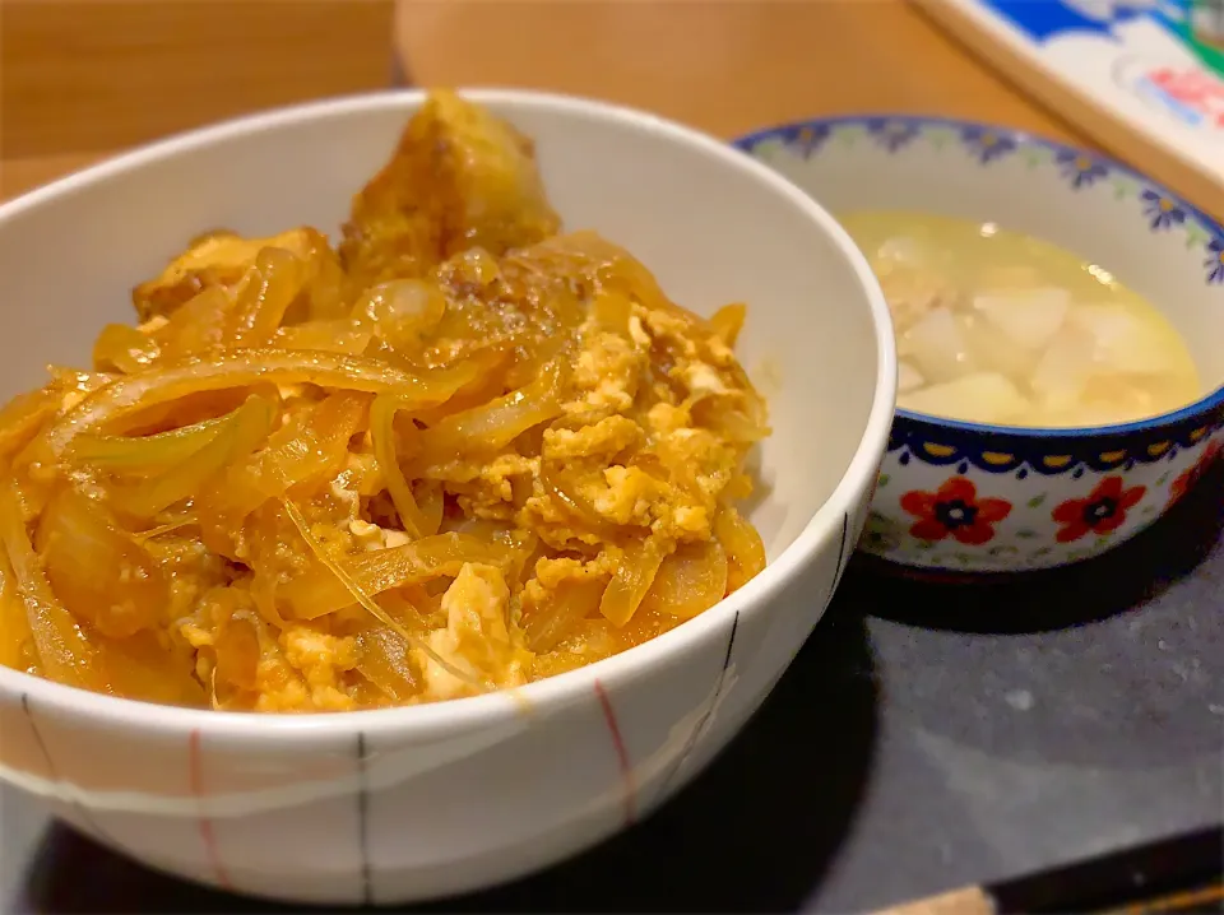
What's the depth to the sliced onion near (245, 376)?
249 mm

